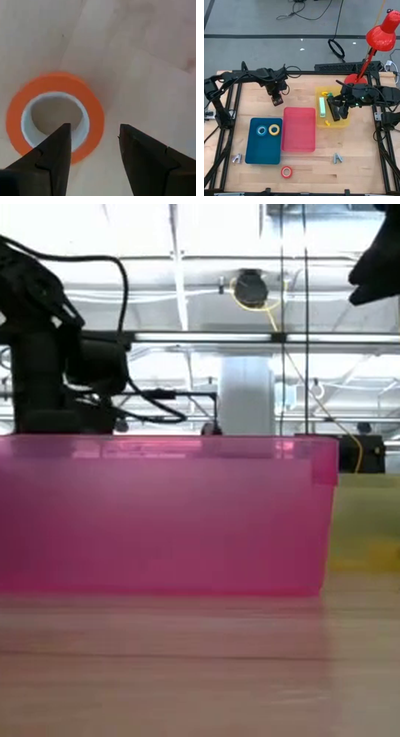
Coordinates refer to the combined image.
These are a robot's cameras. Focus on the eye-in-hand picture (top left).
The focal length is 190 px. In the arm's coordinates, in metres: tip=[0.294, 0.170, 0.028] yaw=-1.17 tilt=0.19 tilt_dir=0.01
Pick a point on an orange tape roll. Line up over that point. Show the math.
Orange tape roll: pixel (20, 114)
Where the gripper would land: (91, 122)
Gap right in the image ≈ -0.045 m
Gap up in the image ≈ 0.006 m
Image right, in the arm's axes = (cos(yaw), sin(yaw)) = (cos(-1.17), sin(-1.17)) = (0.390, -0.921)
Image up, in the arm's axes = (-sin(yaw), cos(yaw)) = (0.921, 0.390)
Move = gap right · image right + gap up · image up = -0.045 · (0.390, -0.921) + 0.006 · (0.921, 0.390) = (-0.012, 0.044) m
Target = tip + move = (0.294, 0.170) + (-0.012, 0.044) = (0.282, 0.214) m
Distance to move = √((-0.012)² + 0.044²) = 0.046 m
Lined up to begin with (within 0.02 m)? 0.046 ≥ 0.02, so no
